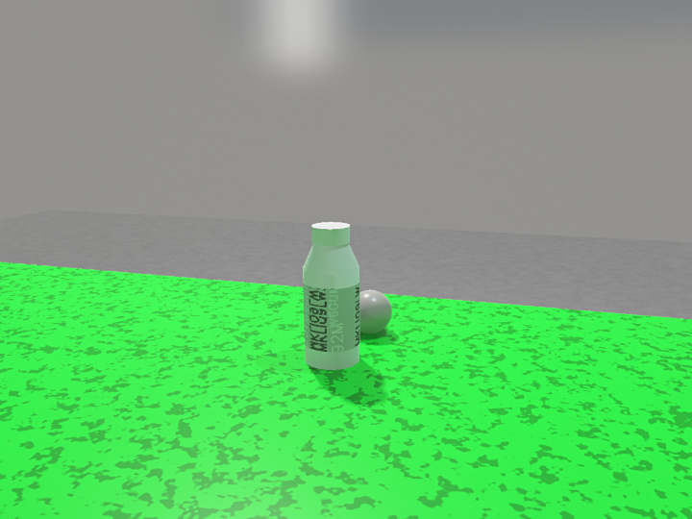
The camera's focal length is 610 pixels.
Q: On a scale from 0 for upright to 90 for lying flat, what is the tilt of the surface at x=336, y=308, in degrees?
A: 0
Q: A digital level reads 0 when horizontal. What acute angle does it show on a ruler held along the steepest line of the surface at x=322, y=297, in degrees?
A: 90
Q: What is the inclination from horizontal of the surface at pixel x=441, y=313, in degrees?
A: 0
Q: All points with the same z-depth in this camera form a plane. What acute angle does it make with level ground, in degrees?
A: 77
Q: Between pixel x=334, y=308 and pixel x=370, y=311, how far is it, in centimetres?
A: 7.6
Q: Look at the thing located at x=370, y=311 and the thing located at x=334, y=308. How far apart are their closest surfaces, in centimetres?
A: 2.8
